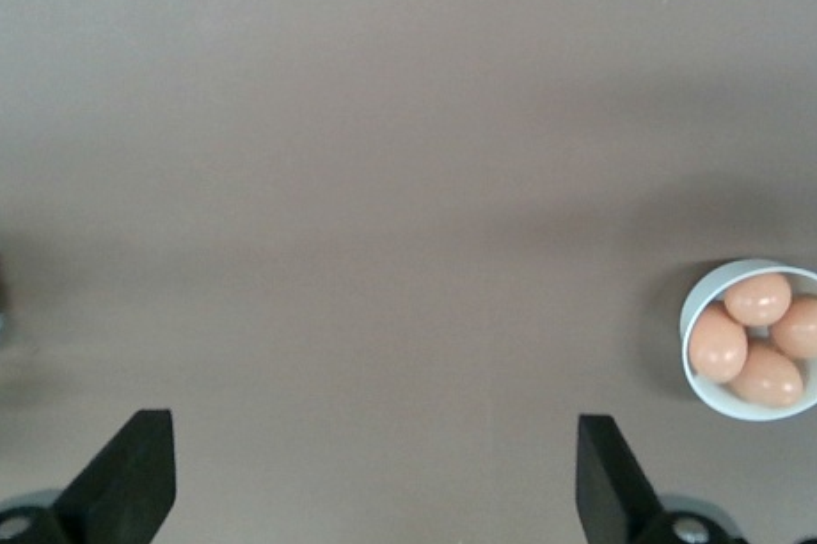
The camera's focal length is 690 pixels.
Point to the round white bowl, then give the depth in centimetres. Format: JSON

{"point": [769, 338], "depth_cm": 49.8}

